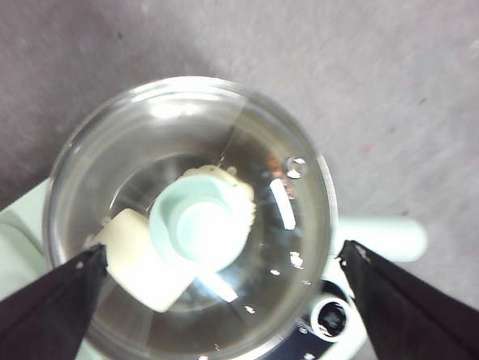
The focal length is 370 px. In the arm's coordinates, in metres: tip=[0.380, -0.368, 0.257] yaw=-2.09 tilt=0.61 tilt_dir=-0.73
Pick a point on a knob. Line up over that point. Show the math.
Knob: at (204, 222)
Spot straight below the gripper: (215, 253)
Gap right in the picture ≈ -0.005 m
Gap up in the picture ≈ 0.013 m
Picture right, in the arm's axes = (cos(yaw), sin(yaw)) = (cos(-2.09), sin(-2.09)) = (-0.496, -0.868)
Picture up, in the arm's axes = (-sin(yaw), cos(yaw)) = (0.868, -0.496)
Move = gap right × picture right + gap up × picture up = -0.005 × (-0.496, -0.868) + 0.013 × (0.868, -0.496) = (0.014, -0.002) m
New position = tip + move = (0.380, -0.368) + (0.014, -0.002) = (0.394, -0.370) m
Distance to move = √(0.014² + (-0.002)²) = 0.014 m
Lined up before moving (within 0.02 m)? 0.014 < 0.02, so yes
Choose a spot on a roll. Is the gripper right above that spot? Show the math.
Roll: at (135, 259)
Spot straight below the gripper: (215, 253)
Gap right in the picture ≈ -0.040 m
Gap up in the picture ≈ -0.003 m
Picture right, in the arm's axes = (cos(yaw), sin(yaw)) = (cos(-2.09), sin(-2.09)) = (-0.496, -0.868)
Picture up, in the arm's axes = (-sin(yaw), cos(yaw)) = (0.868, -0.496)
Move = gap right × picture right + gap up × picture up = -0.040 × (-0.496, -0.868) + (-0.003) × (0.868, -0.496) = (0.017, 0.036) m
New position = tip + move = (0.380, -0.368) + (0.017, 0.036) = (0.397, -0.332) m
Distance to move = √(0.017² + 0.036²) = 0.040 m
Lined up (within 0.02 m)? 0.040 ≥ 0.02, so no
